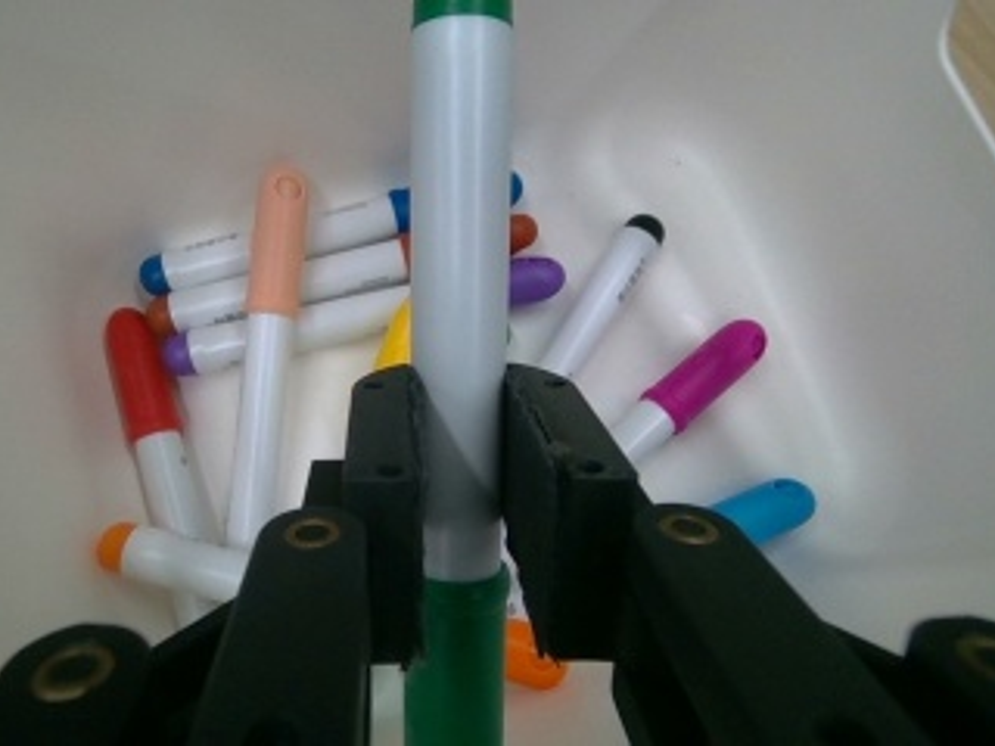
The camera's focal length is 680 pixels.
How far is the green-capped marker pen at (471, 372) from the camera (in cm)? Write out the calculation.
Physical span: about 1.2 cm
Opposite edges: (418, 372), (502, 373)
Span in pixels = sqrt((502 - 418)^2 + (373 - 372)^2) = 84 px
Distance = focal length * physical span / span in pixels = 680 * 1.2 / 84 = 9.7 cm
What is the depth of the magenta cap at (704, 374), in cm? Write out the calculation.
Physical span: about 4.1 cm
Opposite edges: (666, 409), (758, 325)
Span in pixels = sqrt((758 - 666)^2 + (409 - 325)^2) = 125 px
Distance = focal length * physical span / span in pixels = 680 * 4.1 / 125 = 22.3 cm
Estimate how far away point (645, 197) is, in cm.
24.3
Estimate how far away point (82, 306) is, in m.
0.211
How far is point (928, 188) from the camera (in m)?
0.175
